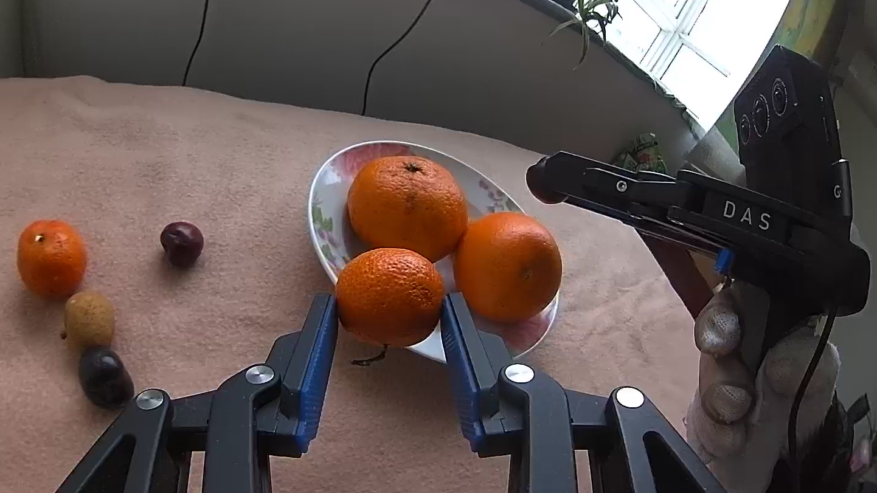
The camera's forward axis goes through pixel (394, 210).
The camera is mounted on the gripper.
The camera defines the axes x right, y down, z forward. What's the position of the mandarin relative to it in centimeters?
0.0, 2.6, 10.9
